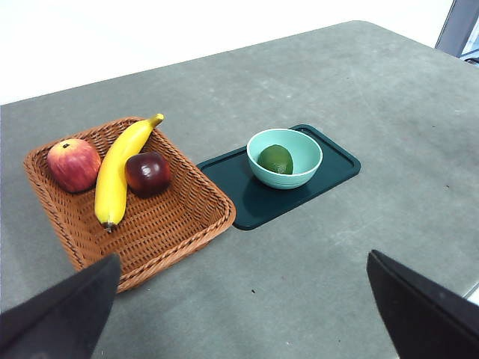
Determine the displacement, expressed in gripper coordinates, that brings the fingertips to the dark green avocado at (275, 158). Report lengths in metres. right by 0.048 metres; down by 0.088 metres; forward by 0.415 metres
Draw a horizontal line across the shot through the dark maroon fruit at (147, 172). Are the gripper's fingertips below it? yes
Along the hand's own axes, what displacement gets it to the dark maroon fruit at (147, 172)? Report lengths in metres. left by 0.139 metres; down by 0.087 metres; forward by 0.349 metres
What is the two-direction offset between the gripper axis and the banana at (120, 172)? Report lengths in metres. left by 0.183 metres; down by 0.093 metres
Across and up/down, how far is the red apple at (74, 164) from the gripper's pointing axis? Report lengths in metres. left by 0.241 metres; down by 0.077 metres
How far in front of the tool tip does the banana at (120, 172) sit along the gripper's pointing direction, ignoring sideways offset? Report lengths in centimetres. approximately 36.5 centimetres
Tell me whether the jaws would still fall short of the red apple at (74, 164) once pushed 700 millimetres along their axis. no
